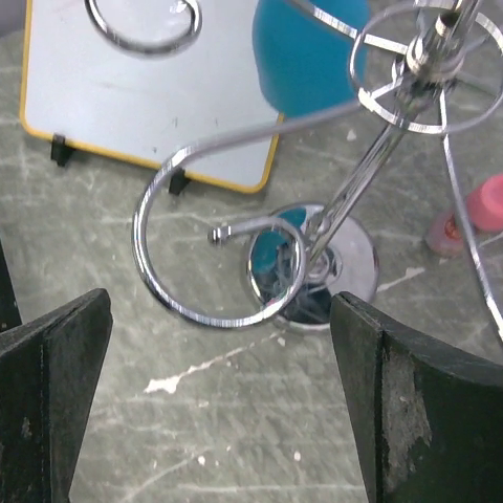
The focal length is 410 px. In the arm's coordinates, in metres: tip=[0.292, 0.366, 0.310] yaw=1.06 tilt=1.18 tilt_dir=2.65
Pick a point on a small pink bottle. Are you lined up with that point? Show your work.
Small pink bottle: at (499, 203)
Spot straight below the gripper: (244, 346)
Error right in the image ≈ 0.212 m
Error up in the image ≈ 0.107 m
Image right, in the arm's axes = (cos(yaw), sin(yaw)) = (cos(1.06), sin(1.06)) = (0.489, 0.872)
Image up, in the arm's axes = (-sin(yaw), cos(yaw)) = (-0.872, 0.489)
Move = error right * image right + error up * image up = 0.212 * (0.489, 0.872) + 0.107 * (-0.872, 0.489) = (0.010, 0.237) m
Goal = tip + move = (0.292, 0.366) + (0.010, 0.237) = (0.302, 0.603) m
Distance to move = sqrt(0.010^2 + 0.237^2) = 0.237 m
Lined up (within 0.02 m)? 0.237 >= 0.02, so no
